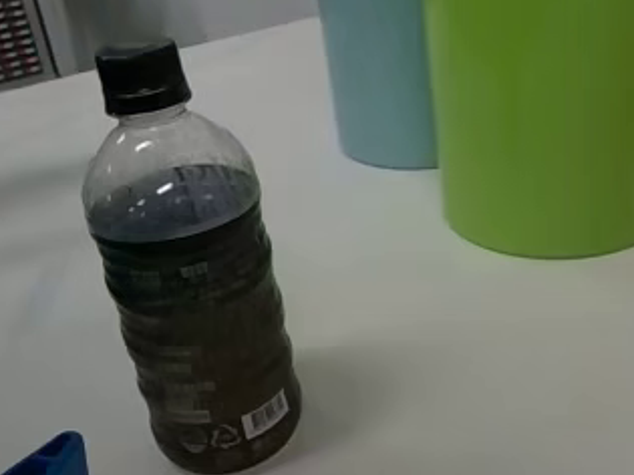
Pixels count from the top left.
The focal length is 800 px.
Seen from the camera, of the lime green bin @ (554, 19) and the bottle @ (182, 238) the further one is the lime green bin.
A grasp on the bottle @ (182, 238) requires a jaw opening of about 64 mm.
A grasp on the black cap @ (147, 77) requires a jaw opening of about 28 mm.
